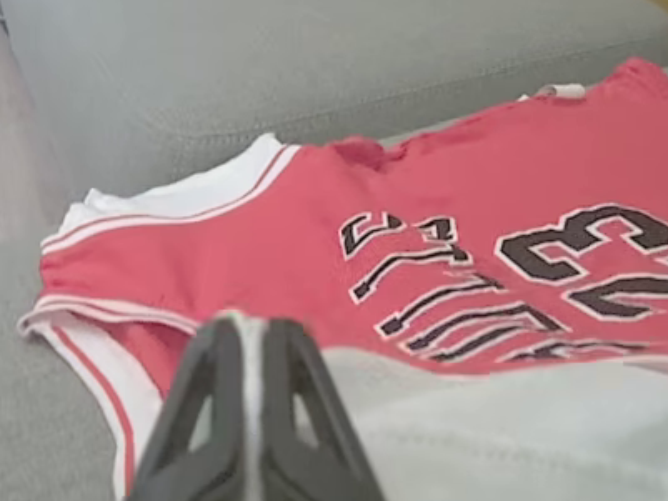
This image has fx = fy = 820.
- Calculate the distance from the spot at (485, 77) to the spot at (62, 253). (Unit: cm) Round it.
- That's roughly 44 cm.
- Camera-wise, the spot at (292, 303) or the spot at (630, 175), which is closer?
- Looks like the spot at (292, 303).
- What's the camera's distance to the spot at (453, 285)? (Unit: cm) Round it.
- It's about 34 cm away.
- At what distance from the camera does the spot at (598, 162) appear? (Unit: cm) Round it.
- I'd say 45 cm.
